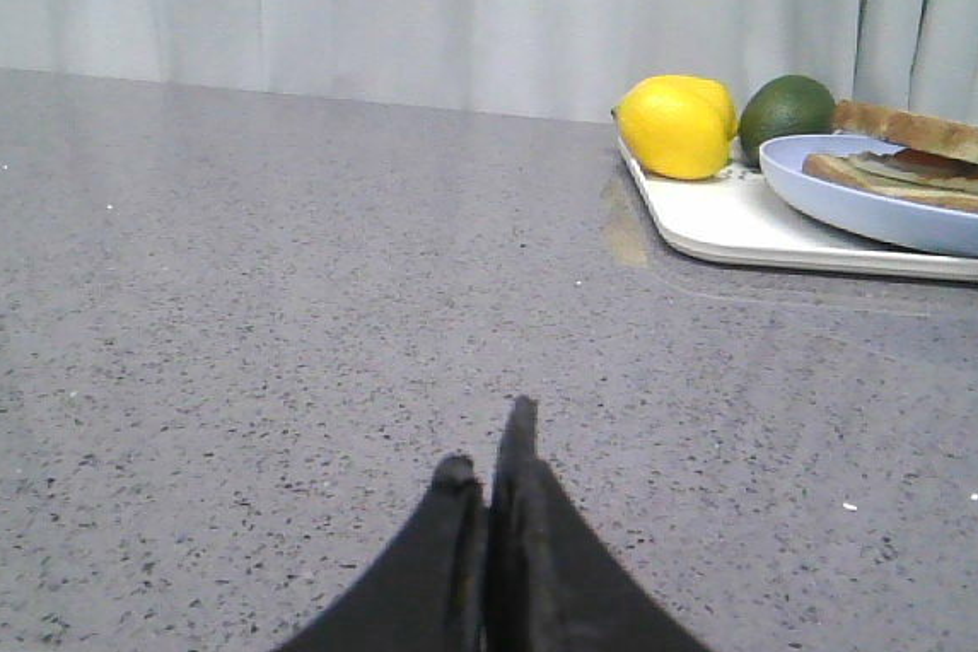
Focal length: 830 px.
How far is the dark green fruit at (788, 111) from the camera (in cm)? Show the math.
Physical size ≈ 7.1 cm
Edges: (738, 135), (830, 93)
Size in the image = sqrt((830 - 738)^2 + (135 - 93)^2) = 101 px
Depth = focal length * physical size / size in the image = 830 * 7.1 / 101 = 58.3 cm
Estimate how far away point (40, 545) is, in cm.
21.7
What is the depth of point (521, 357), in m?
0.332
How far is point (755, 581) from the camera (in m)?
0.225
